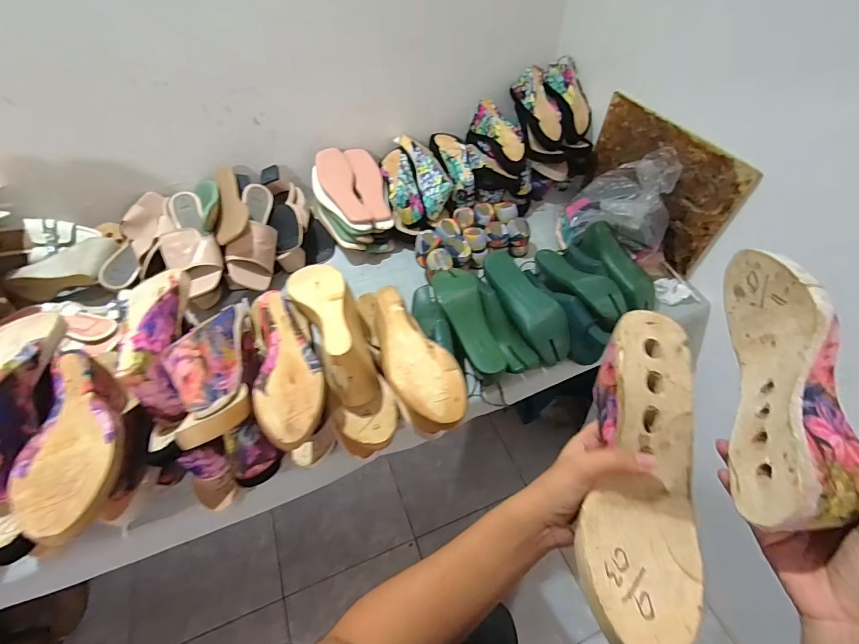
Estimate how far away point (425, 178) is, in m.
0.908
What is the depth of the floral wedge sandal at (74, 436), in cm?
42.9
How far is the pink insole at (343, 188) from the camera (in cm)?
88.4
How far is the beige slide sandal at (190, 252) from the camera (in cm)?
76.6
